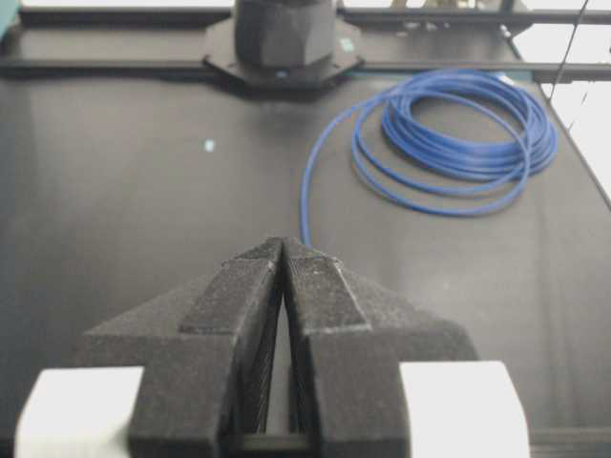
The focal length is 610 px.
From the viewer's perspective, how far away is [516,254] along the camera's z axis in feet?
1.402

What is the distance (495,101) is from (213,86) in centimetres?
28.2

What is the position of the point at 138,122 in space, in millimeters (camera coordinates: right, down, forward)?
(-144, -95, 563)

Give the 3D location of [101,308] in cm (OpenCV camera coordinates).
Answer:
(-12.0, 5.2, 37.9)

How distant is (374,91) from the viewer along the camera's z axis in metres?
0.621

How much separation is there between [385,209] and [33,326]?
0.847 ft

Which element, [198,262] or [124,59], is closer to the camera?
[198,262]

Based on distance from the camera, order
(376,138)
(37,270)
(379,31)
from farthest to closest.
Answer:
(379,31)
(376,138)
(37,270)

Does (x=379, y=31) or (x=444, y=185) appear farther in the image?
(x=379, y=31)

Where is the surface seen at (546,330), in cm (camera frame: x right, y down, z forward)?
(15.5, 6.5, 37.2)

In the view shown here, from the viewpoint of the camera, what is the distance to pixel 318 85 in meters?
0.590

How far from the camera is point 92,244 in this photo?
0.426m

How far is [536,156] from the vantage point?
1.657 feet

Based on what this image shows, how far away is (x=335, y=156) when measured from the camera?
0.525 meters

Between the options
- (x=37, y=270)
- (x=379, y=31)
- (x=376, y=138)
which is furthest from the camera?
(x=379, y=31)

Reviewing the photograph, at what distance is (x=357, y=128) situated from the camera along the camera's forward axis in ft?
1.761

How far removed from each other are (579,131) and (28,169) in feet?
1.606

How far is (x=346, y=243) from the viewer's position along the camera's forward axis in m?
0.433

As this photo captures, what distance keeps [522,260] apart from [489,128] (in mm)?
182

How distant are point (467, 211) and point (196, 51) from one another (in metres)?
0.364

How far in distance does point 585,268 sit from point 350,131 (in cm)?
23.0

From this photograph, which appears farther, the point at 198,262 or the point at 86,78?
the point at 86,78

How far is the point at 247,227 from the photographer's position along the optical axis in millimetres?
443
